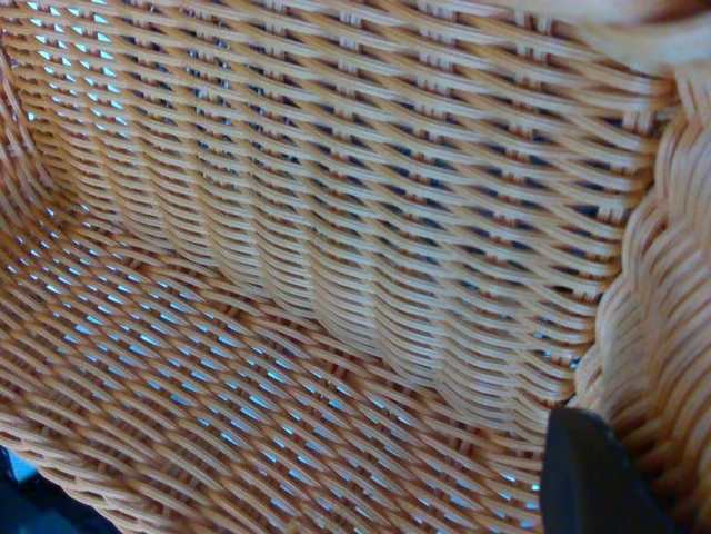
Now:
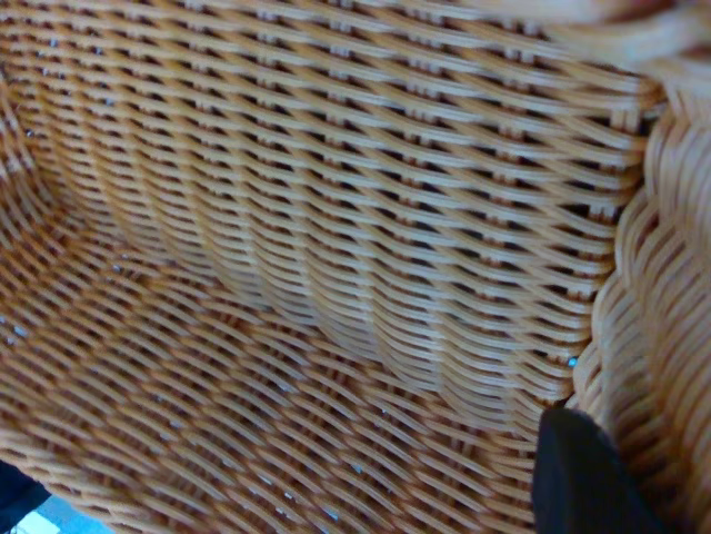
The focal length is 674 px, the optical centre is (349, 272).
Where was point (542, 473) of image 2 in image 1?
on the gripper
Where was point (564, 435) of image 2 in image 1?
on the gripper
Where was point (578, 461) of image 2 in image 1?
on the gripper
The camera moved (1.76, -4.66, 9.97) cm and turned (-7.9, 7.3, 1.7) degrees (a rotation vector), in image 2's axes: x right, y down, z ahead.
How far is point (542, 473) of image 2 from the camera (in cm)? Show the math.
In image 1: it moves with the camera, so can't triangulate
Depth by eye ≈ 12.1 cm
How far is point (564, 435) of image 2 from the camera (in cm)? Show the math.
In image 1: it moves with the camera, so can't triangulate
Depth by eye ≈ 11.2 cm
